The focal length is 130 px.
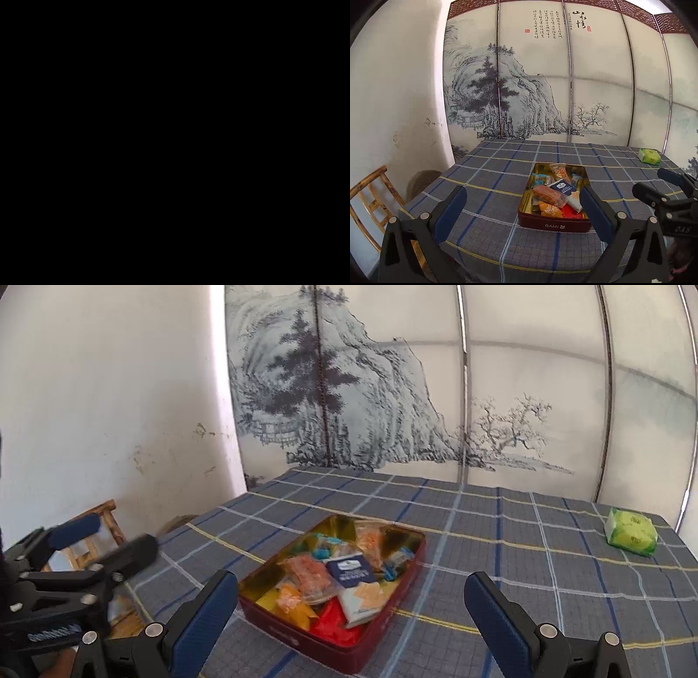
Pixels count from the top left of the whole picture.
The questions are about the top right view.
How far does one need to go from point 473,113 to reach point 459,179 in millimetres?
628

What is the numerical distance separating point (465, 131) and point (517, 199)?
0.824m

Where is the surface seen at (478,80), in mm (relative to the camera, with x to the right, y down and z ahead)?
(-314, -478, 825)

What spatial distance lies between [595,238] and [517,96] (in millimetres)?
862

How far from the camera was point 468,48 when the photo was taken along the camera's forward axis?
0.725m

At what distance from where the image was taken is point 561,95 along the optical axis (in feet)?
2.667

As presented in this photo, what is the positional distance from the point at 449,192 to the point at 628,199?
0.579 metres

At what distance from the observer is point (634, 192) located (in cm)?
11.1

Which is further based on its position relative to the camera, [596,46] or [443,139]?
[443,139]

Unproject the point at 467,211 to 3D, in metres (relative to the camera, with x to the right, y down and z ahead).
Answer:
(-0.149, 0.168, 0.308)

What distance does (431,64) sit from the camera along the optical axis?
731 millimetres

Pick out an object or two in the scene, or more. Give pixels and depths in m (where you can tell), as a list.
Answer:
- dark red tin (554,225): 0.246 m
- bamboo chair (369,195)
- orange packet (548,194): 0.308 m
- round woven stool (421,180): 0.808 m
- green snack packet (648,155)
- painted folding screen (534,87): 0.814 m

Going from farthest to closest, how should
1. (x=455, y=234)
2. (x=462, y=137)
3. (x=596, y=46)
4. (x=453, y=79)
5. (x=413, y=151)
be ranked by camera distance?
1. (x=462, y=137)
2. (x=453, y=79)
3. (x=413, y=151)
4. (x=596, y=46)
5. (x=455, y=234)

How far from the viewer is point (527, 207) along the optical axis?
1.069ft

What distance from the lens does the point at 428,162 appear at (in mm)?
892

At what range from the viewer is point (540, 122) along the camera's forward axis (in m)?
0.903

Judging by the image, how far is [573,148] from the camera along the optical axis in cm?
69.5

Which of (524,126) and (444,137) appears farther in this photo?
(444,137)
